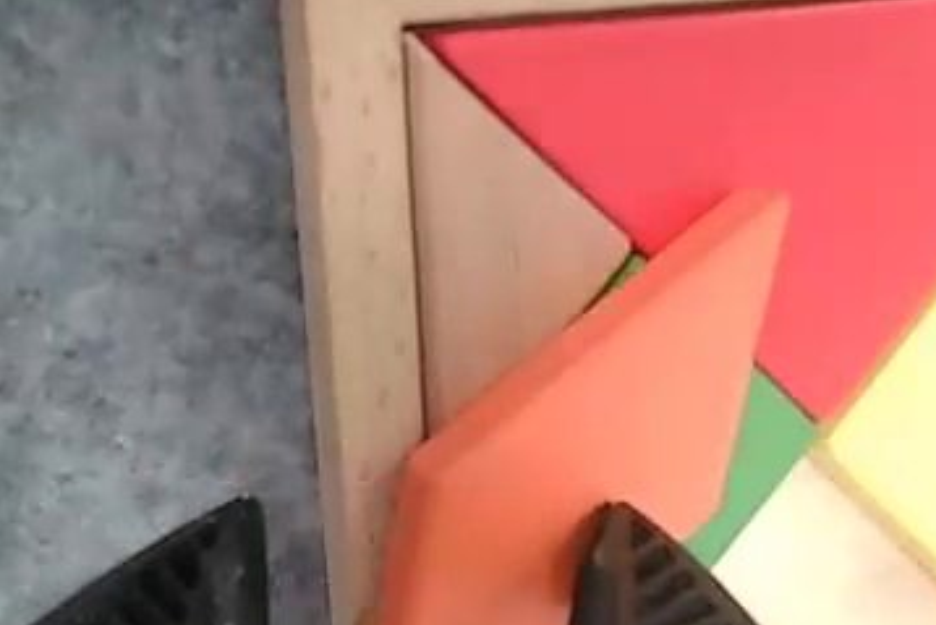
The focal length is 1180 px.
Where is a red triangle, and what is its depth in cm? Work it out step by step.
Pixel: (898, 113)
Opposite edges: (798, 5), (830, 414)
Apparent span = sqrt((830 - 798)**2 + (414 - 5)**2) = 410 px
Physical span ~ 4.8 cm
Depth = focal length * physical span / apparent span = 1180 * 4.8 / 410 = 13.8 cm
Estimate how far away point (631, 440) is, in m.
0.125
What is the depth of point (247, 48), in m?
0.112
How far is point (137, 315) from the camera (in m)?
0.116
